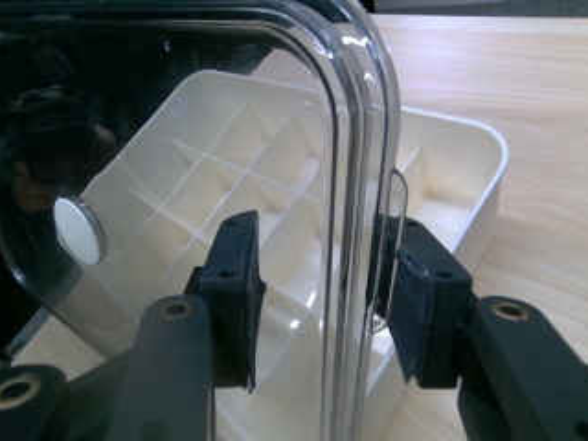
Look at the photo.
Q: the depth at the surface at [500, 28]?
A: ~14.0 in
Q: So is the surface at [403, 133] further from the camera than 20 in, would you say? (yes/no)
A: no
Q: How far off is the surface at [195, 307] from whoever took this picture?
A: ~2.7 in
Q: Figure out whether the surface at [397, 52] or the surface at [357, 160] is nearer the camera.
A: the surface at [357, 160]
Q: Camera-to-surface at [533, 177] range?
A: ~10.7 in
